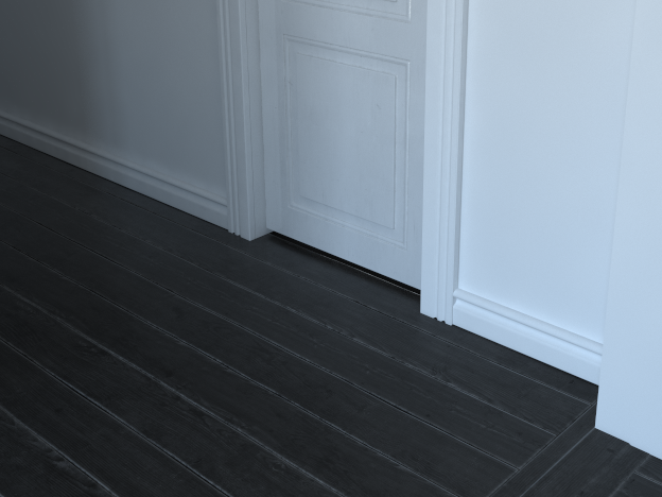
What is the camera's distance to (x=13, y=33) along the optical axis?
14.0ft

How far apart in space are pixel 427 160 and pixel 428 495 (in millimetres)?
976

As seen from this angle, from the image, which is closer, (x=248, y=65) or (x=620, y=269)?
(x=620, y=269)

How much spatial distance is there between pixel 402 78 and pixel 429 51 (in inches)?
9.0

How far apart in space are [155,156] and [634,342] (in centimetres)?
218

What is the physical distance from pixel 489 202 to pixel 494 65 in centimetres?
40

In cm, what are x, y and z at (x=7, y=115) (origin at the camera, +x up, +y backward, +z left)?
(64, -450, 154)

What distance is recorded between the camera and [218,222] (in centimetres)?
357

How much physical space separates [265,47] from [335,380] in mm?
1213

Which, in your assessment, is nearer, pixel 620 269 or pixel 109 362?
pixel 620 269

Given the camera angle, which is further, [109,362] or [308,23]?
[308,23]

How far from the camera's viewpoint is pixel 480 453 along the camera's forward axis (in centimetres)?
232

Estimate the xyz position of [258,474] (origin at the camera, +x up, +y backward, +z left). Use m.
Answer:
(-0.53, -2.27, 0.17)

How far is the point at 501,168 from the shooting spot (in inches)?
101

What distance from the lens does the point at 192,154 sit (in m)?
3.58

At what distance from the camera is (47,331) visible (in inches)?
114

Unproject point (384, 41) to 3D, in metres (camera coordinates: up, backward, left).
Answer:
(0.63, -2.79, -0.16)

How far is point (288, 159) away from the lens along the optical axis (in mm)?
3289

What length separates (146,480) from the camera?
2.27 metres

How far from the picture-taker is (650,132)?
6.58ft

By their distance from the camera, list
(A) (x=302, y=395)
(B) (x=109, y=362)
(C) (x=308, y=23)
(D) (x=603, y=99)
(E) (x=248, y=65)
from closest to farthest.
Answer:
(D) (x=603, y=99), (A) (x=302, y=395), (B) (x=109, y=362), (C) (x=308, y=23), (E) (x=248, y=65)

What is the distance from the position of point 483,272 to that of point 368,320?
399 mm

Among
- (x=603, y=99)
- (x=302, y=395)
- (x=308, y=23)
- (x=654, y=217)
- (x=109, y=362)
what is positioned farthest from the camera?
(x=308, y=23)
